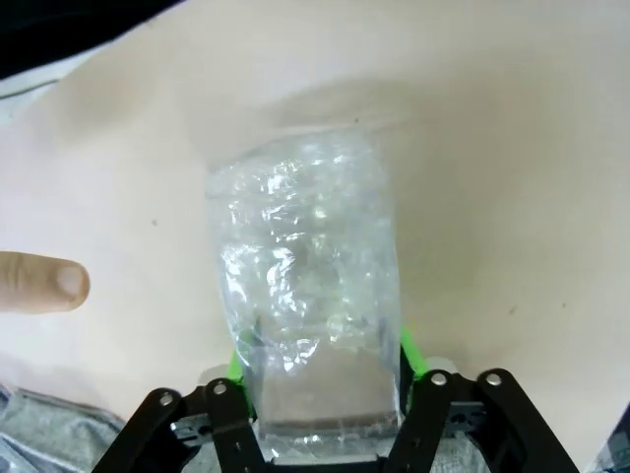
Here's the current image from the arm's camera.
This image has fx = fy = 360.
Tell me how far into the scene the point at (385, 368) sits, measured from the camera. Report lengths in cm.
11.7 cm
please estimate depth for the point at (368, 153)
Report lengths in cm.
13.5 cm
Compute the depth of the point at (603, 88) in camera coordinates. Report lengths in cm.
10.6 cm
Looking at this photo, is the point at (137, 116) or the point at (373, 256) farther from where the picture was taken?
The point at (137, 116)
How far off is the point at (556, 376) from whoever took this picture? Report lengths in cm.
18.3 cm
